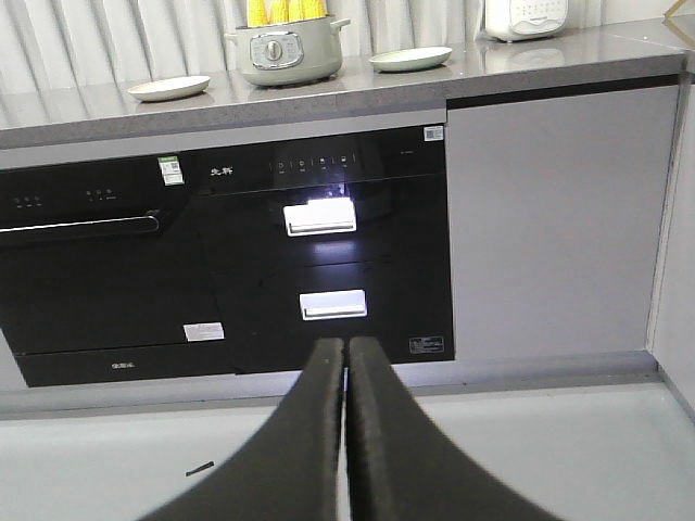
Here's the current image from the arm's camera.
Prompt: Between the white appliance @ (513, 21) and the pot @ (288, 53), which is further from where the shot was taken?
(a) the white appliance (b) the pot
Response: a

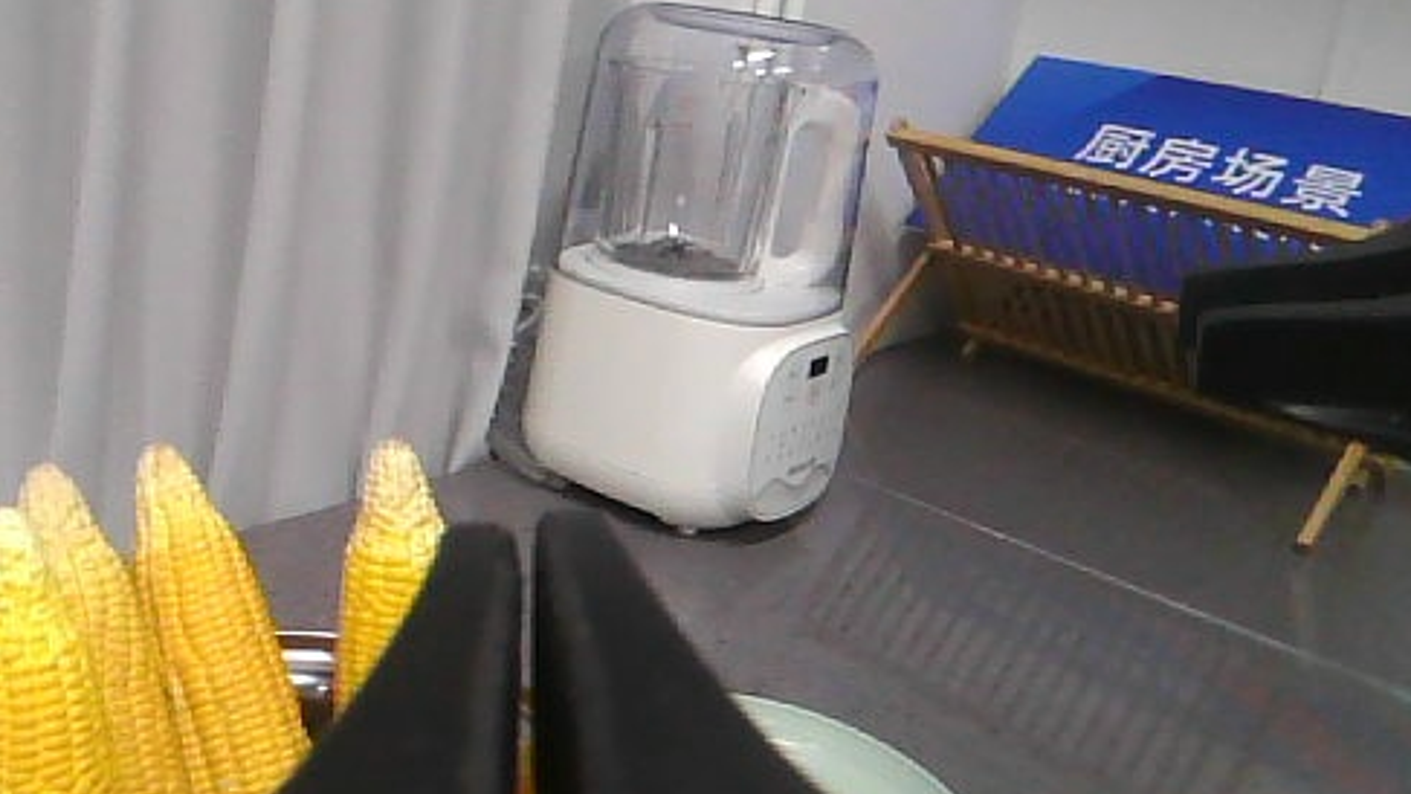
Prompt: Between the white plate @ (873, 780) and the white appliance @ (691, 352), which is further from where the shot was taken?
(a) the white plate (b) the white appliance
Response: b

